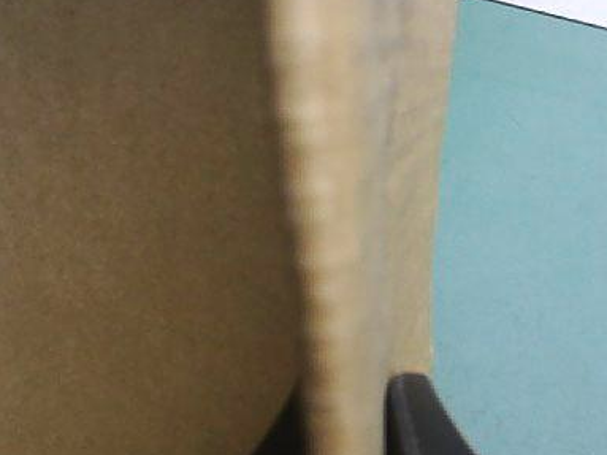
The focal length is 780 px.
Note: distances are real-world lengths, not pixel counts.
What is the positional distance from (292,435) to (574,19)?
427mm

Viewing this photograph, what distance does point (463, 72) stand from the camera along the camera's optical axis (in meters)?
0.448

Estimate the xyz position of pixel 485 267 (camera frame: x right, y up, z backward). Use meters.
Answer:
(0.093, -0.020, -0.394)

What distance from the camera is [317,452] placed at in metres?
0.093

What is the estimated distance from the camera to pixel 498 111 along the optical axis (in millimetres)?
435

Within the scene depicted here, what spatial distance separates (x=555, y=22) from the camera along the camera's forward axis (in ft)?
1.505

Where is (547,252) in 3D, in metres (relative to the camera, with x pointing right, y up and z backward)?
(0.125, -0.013, -0.395)

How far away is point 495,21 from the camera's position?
462 mm

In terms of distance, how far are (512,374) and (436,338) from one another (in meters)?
0.040

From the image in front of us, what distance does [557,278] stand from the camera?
0.389 meters

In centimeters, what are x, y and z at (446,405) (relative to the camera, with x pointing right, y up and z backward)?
(6.7, -8.4, -36.6)

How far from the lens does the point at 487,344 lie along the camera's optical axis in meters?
0.377

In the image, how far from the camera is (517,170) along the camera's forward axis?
418mm

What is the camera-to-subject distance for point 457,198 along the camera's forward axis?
413mm
